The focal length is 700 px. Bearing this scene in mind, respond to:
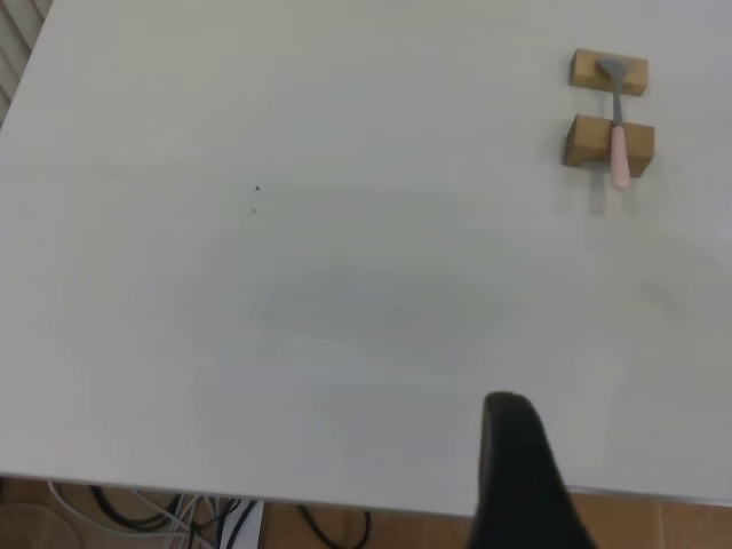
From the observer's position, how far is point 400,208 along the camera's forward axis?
54.0 centimetres

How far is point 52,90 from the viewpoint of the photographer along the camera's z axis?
582mm

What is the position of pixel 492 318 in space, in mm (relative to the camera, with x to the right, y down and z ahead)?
(85, 26, 502)

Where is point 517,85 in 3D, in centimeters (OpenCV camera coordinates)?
(12.1, -16.7, 59.2)

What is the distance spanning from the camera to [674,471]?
0.459m

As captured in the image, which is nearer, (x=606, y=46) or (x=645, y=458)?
(x=645, y=458)

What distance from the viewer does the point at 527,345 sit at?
19.43 inches

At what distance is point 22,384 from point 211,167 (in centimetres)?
20.8

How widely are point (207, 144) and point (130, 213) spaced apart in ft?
0.269

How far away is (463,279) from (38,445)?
30.9 centimetres

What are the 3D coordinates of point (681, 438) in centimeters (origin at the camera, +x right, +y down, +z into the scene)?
(20.3, 10.3, 46.8)

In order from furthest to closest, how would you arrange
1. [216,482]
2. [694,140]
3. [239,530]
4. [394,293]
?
[239,530] > [694,140] > [394,293] > [216,482]

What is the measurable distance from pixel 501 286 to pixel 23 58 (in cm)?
46.3

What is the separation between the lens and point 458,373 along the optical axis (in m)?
0.484

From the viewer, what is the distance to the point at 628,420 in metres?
0.472

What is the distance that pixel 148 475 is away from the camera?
453 mm

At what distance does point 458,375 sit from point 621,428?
0.113m

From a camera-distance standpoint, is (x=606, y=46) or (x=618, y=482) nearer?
(x=618, y=482)

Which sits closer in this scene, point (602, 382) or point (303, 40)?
point (602, 382)

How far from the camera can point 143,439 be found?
1.514ft

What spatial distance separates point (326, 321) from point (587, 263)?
0.198m

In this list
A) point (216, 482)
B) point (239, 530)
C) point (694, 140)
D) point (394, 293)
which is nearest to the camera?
point (216, 482)

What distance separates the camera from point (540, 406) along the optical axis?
0.475 meters
